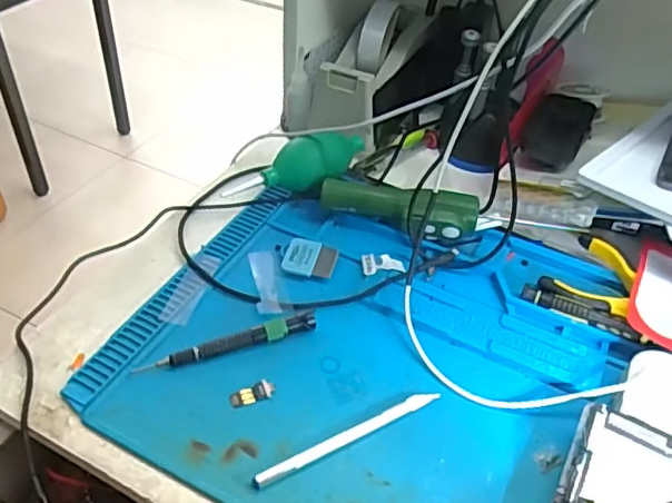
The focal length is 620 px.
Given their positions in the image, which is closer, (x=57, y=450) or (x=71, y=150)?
(x=57, y=450)

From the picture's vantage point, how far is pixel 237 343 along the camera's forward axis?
1.468ft

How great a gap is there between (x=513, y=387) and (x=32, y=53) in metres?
1.820

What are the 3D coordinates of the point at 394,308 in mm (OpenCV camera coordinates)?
(46, 45, 486)

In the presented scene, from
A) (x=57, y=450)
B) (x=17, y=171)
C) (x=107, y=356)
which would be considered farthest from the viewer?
(x=17, y=171)

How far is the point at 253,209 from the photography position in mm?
568

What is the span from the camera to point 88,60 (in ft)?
6.109

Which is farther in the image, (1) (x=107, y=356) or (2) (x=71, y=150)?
(2) (x=71, y=150)

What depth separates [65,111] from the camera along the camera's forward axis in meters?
1.885

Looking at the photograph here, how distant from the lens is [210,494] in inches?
14.79

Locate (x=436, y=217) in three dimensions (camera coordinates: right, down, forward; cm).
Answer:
(8.6, -2.9, 53.3)

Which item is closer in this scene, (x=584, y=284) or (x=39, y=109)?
(x=584, y=284)

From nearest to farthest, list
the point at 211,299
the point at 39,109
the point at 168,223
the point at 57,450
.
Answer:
1. the point at 57,450
2. the point at 211,299
3. the point at 168,223
4. the point at 39,109

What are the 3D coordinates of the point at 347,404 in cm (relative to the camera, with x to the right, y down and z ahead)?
(0.8, 10.6, 43.0)

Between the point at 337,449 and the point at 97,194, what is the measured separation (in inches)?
63.01

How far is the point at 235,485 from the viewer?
37.8 centimetres

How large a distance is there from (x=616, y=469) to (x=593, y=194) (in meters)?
0.251

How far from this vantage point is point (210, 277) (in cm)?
50.2

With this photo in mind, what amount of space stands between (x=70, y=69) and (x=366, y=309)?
1709 mm

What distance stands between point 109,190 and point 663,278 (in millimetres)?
1631

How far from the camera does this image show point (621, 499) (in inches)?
13.96

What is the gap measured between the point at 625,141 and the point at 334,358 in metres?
0.352

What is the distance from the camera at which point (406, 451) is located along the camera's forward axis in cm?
40.5
